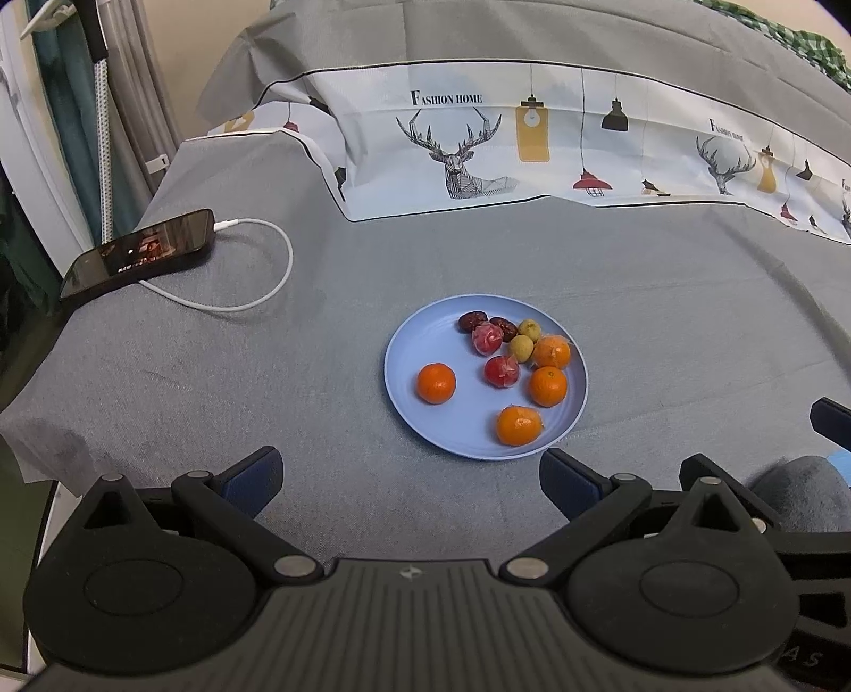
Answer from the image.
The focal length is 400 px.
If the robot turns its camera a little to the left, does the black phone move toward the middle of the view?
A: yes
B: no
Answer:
A
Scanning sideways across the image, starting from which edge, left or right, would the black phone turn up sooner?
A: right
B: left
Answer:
B
